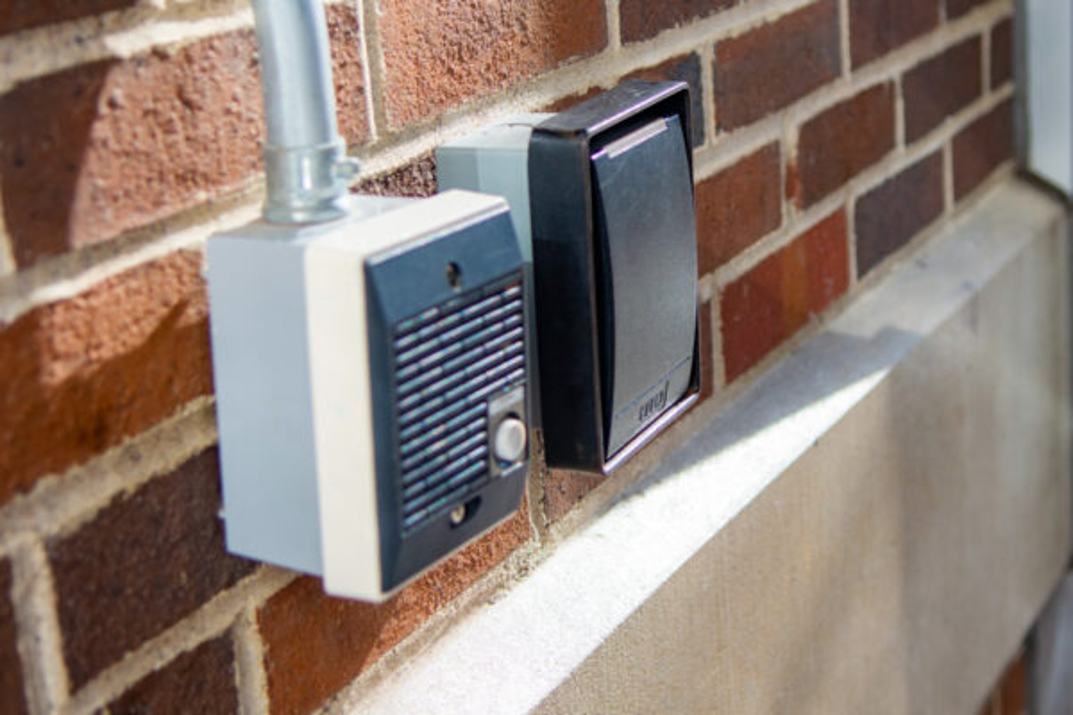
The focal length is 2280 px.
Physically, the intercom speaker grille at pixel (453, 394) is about 8.1 cm in length.
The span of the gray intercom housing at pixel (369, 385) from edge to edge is 10.0 cm.
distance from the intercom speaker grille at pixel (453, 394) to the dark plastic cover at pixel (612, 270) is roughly 11.8 cm
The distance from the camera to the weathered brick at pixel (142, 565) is 73.3 cm.
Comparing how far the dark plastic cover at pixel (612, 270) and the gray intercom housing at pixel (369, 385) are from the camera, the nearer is the gray intercom housing.
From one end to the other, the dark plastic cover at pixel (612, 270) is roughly 14.2 cm.
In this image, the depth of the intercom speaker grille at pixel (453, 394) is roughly 72.9 cm.
